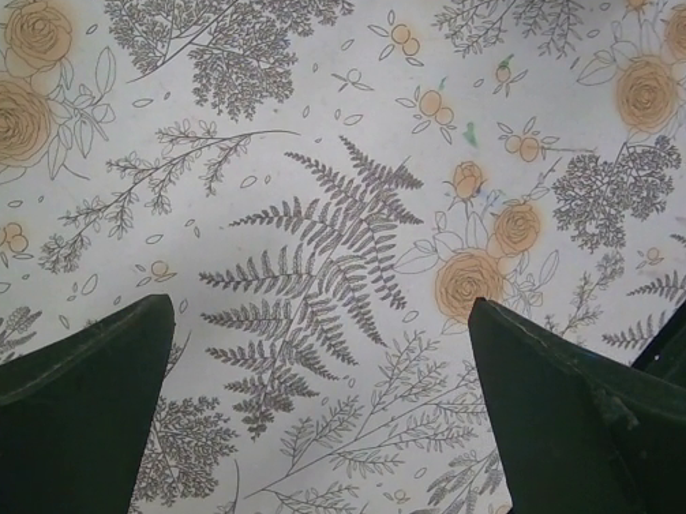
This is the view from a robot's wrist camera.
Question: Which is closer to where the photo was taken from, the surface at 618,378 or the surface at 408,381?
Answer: The surface at 618,378.

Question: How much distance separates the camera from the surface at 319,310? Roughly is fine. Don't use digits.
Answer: Two hundred seventy-two millimetres.

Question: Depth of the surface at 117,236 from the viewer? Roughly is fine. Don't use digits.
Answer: Two hundred forty-four millimetres.

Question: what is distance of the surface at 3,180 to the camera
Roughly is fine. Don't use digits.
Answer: Two hundred twenty-nine millimetres.

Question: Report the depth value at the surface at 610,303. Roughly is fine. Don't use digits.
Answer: Three hundred thirteen millimetres.

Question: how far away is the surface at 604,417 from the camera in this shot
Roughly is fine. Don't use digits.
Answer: Eighty-one millimetres.

